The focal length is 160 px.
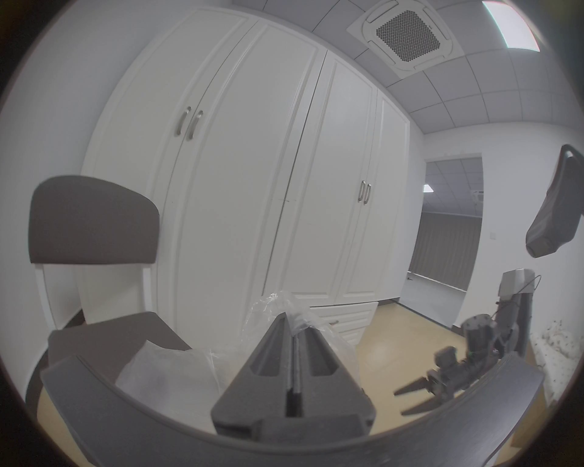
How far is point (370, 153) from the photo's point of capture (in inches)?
28.44

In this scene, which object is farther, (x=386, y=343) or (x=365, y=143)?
(x=386, y=343)

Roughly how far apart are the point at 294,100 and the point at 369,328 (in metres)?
1.858

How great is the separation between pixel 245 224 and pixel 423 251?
6675 mm

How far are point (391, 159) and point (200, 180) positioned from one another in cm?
100.4

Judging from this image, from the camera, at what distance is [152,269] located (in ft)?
1.390

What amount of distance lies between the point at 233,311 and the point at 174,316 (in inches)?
9.35

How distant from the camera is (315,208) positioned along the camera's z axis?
2.096ft

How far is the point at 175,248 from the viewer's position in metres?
0.451

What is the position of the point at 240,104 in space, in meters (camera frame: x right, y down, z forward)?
(-0.186, -0.466, 0.453)

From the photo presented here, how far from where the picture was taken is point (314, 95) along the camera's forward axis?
552mm

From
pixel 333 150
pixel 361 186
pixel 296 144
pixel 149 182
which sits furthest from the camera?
pixel 361 186

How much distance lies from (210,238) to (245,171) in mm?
256

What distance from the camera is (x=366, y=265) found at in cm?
83.1

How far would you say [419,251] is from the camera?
486.8cm

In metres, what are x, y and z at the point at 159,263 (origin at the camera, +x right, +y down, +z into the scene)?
(-0.449, 0.100, 0.434)

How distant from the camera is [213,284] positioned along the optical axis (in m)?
0.521

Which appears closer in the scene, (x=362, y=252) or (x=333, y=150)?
(x=333, y=150)

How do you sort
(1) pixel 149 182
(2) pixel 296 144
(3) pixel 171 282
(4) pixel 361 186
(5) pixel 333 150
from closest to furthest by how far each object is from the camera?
1. (1) pixel 149 182
2. (3) pixel 171 282
3. (2) pixel 296 144
4. (5) pixel 333 150
5. (4) pixel 361 186

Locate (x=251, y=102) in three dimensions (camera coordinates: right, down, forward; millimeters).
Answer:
(-150, -487, 465)

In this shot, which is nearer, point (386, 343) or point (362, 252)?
point (362, 252)

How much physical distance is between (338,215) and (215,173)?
52.7 centimetres

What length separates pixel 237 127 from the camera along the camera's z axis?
0.468 metres
